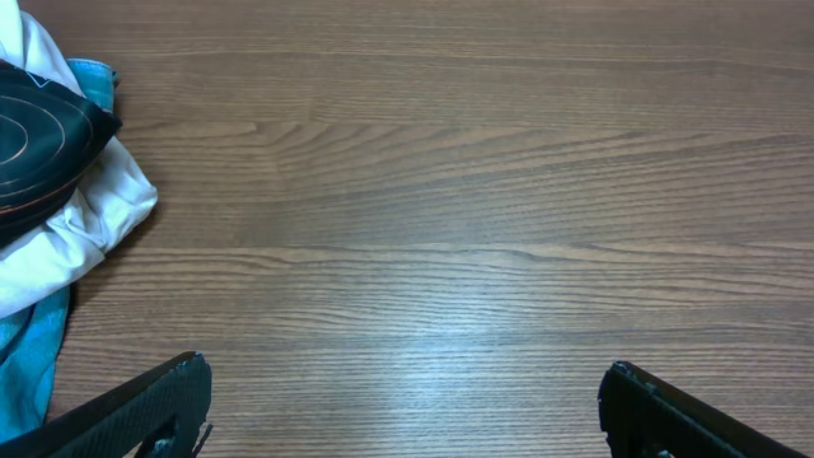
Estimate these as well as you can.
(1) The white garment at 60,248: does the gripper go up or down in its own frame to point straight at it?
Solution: down
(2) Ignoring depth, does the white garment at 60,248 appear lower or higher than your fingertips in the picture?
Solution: higher
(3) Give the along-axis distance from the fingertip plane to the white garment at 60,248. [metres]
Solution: 0.149
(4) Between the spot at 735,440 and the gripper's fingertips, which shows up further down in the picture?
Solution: the spot at 735,440
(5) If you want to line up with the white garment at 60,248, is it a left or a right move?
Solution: left
